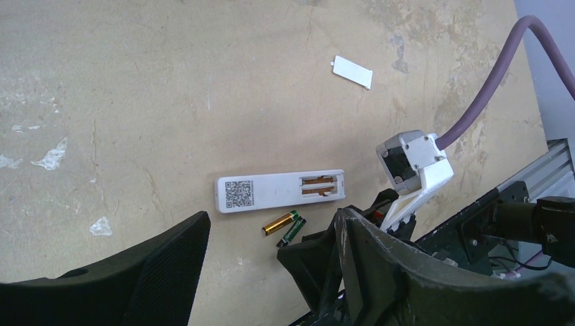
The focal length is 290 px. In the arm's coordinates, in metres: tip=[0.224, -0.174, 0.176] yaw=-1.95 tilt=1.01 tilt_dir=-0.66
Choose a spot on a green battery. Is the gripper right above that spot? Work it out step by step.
Green battery: pixel (298, 224)
Where the gripper would land: (219, 204)
Offset right in the picture ≈ 0.092 m
Offset up in the picture ≈ -0.023 m
Picture right, in the arm's axes = (cos(yaw), sin(yaw)) = (cos(-1.95), sin(-1.95)) = (-0.370, -0.929)
Picture up, in the arm's axes = (-sin(yaw), cos(yaw)) = (0.929, -0.370)
Move = offset right × picture right + offset up × picture up = 0.092 × (-0.370, -0.929) + (-0.023) × (0.929, -0.370) = (-0.055, -0.077) m
New position = tip + move = (0.224, -0.174) + (-0.055, -0.077) = (0.169, -0.251) m
Distance to move = √((-0.055)² + (-0.077)²) = 0.095 m
Lined up (within 0.02 m)? 0.095 ≥ 0.02, so no
